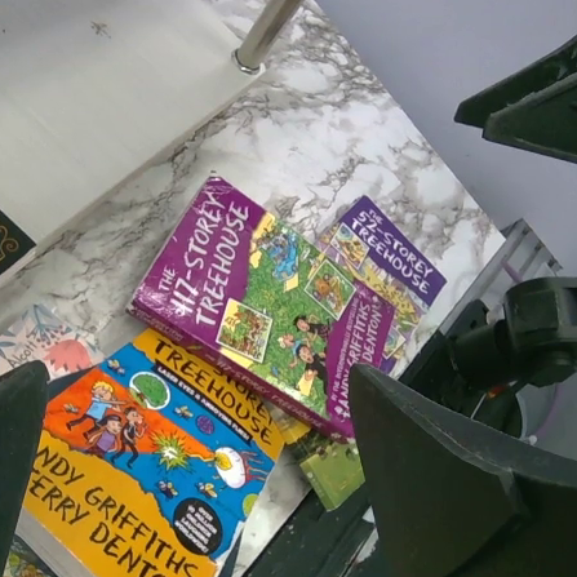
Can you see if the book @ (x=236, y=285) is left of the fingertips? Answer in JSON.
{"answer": false}
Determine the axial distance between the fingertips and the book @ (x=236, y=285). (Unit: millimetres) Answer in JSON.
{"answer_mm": 177}
